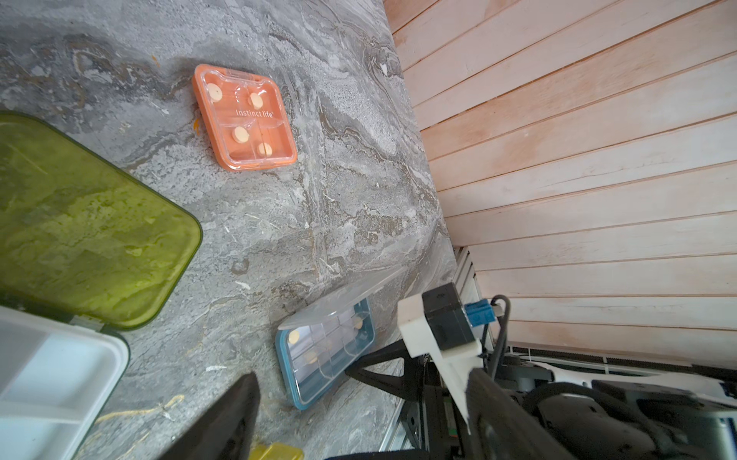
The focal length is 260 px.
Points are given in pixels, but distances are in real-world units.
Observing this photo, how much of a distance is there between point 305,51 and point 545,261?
0.598 metres

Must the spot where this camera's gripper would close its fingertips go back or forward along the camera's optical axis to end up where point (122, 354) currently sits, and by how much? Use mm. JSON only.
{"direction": "forward", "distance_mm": 36}

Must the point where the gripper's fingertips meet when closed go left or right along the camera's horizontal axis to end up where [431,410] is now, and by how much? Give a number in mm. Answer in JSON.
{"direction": "right", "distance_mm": 52}

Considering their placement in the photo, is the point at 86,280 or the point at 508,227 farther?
the point at 508,227

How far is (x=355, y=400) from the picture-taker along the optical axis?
0.276 meters

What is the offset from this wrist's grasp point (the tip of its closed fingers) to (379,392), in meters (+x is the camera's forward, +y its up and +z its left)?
(0.212, -0.125, -0.020)

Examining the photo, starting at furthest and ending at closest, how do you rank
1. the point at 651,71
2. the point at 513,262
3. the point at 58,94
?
the point at 513,262
the point at 651,71
the point at 58,94

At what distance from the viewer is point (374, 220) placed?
0.340 m

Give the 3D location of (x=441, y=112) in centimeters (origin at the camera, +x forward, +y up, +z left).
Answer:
(54.9, 24.5, -16.9)

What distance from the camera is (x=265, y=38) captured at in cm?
23.9

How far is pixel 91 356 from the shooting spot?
0.402 ft

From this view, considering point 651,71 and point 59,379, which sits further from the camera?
point 651,71

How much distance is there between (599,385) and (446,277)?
0.983 feet

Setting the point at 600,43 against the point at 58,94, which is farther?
the point at 600,43

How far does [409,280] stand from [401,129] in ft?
0.766

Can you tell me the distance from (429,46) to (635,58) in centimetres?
32.0

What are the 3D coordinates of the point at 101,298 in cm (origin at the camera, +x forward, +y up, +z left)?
(13.6, -3.1, 13.8)

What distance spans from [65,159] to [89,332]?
0.082 meters

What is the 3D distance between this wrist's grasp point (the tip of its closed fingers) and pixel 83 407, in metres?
0.132

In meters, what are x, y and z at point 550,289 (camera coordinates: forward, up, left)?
(0.585, -0.116, -0.429)

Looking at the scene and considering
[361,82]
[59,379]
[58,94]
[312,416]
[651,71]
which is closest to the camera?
[59,379]

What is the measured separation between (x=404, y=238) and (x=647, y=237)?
455 mm

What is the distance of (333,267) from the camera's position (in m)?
0.273

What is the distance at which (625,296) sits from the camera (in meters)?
0.518

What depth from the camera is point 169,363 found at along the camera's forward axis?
15.7 cm

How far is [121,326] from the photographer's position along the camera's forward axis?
0.455 feet

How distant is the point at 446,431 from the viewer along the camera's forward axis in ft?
0.577
